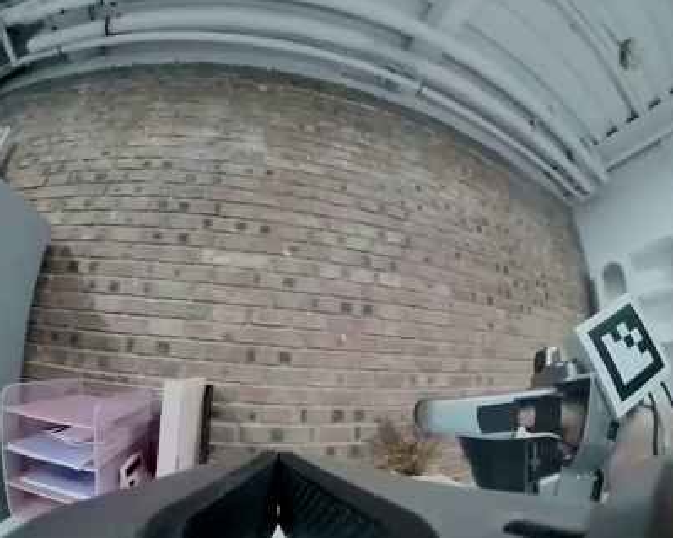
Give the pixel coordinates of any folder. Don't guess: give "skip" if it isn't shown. (x=183, y=425)
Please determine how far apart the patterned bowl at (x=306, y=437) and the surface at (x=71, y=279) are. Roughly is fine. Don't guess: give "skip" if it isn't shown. skip
